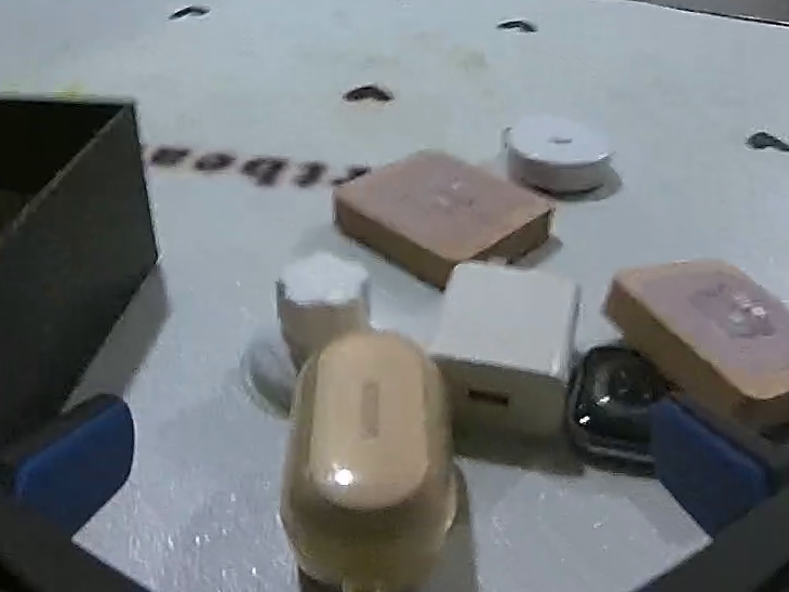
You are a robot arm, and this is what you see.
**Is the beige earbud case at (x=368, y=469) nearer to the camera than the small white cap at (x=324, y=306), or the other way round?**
The beige earbud case

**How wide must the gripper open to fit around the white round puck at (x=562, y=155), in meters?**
0.049 m

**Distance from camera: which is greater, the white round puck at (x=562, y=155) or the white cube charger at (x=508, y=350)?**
The white round puck

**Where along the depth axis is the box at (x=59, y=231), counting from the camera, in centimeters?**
22.8 cm

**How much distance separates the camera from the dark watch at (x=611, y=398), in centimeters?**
22.9 cm

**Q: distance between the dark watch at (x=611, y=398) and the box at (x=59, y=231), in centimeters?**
17.3 cm

